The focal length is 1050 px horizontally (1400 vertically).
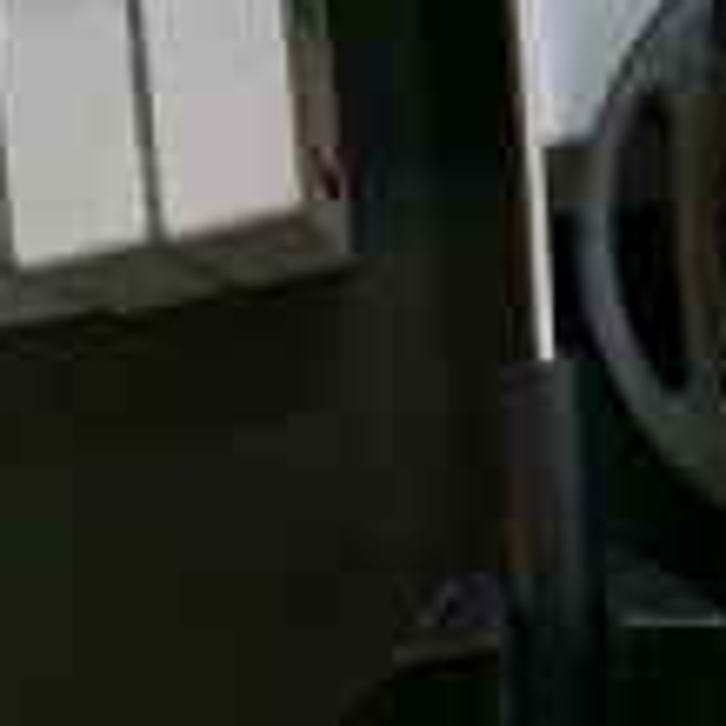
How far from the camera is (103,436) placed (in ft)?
0.67

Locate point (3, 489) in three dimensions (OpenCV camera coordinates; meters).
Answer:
(-0.068, 0.018, 0.208)

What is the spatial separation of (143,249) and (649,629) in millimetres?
91

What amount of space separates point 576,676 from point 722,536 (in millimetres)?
76

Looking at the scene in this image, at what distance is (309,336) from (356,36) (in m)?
0.04

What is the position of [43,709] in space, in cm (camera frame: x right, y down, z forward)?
(-5.9, 4.9, 20.0)

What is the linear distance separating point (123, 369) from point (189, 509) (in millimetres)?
24

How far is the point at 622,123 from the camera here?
5.63 inches

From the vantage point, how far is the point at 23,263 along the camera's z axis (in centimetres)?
16.4

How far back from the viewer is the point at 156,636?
197mm

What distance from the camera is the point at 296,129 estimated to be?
15.8cm

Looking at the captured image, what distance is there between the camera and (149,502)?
20.1 cm

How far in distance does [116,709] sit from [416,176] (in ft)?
0.30

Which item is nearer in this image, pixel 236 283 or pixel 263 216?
pixel 263 216

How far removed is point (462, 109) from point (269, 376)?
0.169 ft

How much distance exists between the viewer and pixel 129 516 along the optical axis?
0.20 meters

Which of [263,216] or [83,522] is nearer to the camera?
[263,216]

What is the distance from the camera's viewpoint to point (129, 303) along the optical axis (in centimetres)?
19.4

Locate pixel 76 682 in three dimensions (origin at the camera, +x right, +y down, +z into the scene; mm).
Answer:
(-53, 45, 200)

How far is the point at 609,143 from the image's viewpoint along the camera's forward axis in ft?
0.47
